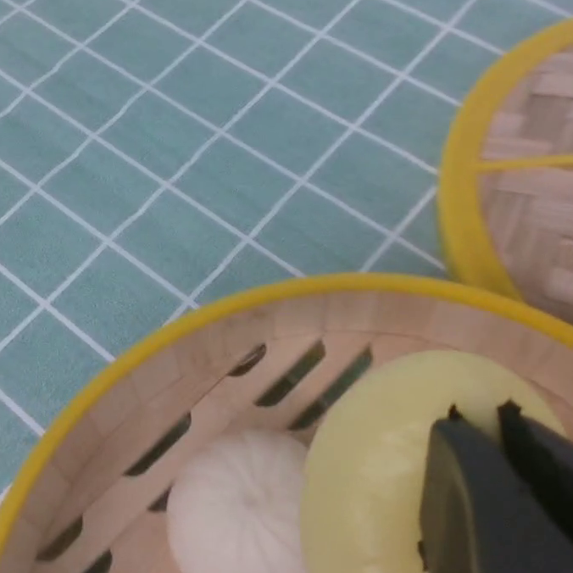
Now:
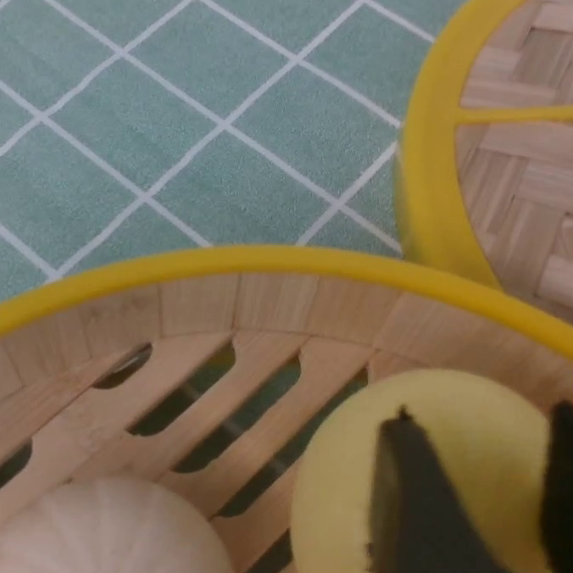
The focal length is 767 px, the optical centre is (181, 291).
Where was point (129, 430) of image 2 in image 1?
[255, 403]
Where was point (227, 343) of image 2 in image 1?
[319, 341]
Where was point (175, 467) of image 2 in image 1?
[289, 426]
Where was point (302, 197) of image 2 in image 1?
[365, 232]
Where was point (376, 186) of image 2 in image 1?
[421, 220]
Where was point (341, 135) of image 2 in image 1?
[392, 184]
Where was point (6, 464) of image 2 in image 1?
[174, 429]
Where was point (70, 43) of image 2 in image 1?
[182, 127]
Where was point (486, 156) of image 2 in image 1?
[501, 195]
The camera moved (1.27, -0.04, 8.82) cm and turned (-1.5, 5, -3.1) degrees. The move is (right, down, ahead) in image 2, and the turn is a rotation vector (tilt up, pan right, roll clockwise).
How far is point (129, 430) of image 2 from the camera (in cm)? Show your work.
Same point in image 1: (255, 403)
Lens distortion: small
Corrected for the turn = (255, 403) rotated by (1.5, -5, 3.1) degrees = (182, 384)
Shift in x = 182 - 129 = 53 px
Pixels from centre = 182 - 181 = 1 px
Depth = (focal length * move right - pixels from centre * move ahead) / shift = (767 * 1.27 - 1 * 8.82) / 53 = (974.09 - 8.82) / 53 = 965.27 / 53 = 18.2 cm
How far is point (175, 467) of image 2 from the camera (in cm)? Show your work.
Same point in image 1: (289, 426)
Lens distortion: small
Corrected for the turn = (289, 426) rotated by (1.5, -5, 3.1) degrees = (214, 408)
Shift in y = 408 - 467 = -59 px
Pixels from centre = 408 - 291 = 117 px
Depth = (focal length * move down - pixels from centre * move ahead) / shift = (767 * (-0.04) - 117 * 8.82) / (-59) = (-30.68 - 1031.94) / (-59) = -1062.62 / (-59) = 18.0 cm
